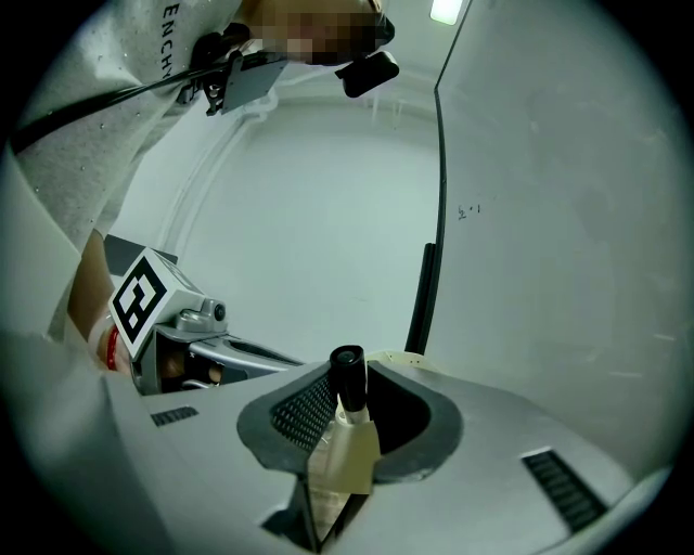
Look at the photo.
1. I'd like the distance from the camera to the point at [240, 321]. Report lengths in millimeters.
1299 mm, roughly.
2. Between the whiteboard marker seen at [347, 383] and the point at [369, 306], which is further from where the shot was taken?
The point at [369, 306] sits farther back.
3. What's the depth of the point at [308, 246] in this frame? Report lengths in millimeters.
The point at [308, 246] sits about 1392 mm away.
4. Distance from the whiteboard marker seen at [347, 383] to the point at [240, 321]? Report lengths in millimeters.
Roughly 1584 mm in a straight line.
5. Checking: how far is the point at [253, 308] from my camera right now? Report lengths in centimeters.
Close to 131.6 cm.
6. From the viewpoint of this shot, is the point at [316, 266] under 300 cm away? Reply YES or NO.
YES
